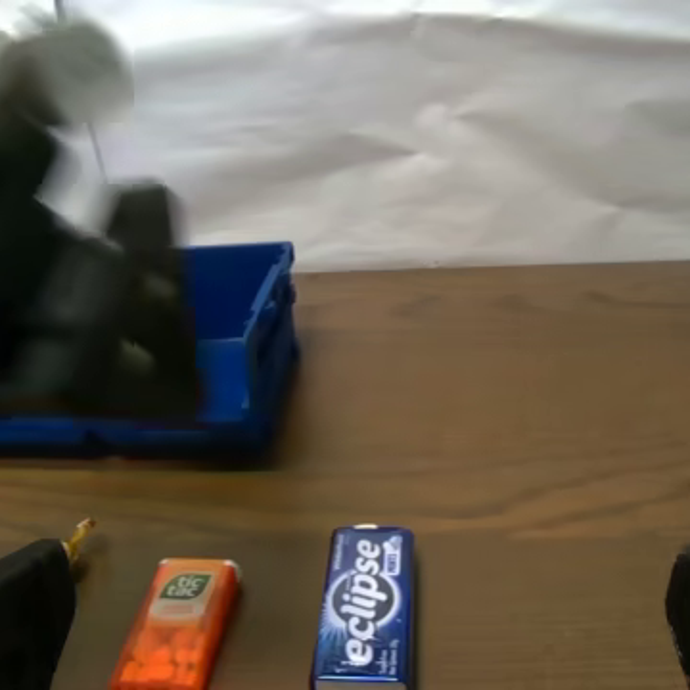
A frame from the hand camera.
### Which is positioned closer to the gripper's fingertips, the blue pack or the tray @ (248, 365)?
The blue pack

### To get the blue pack over to the orange box @ (173, 623), would it have to go right or left in the image?
Left

### To drag the orange box @ (173, 623) across to the tray @ (248, 365), does it go up or down in the image?
Up

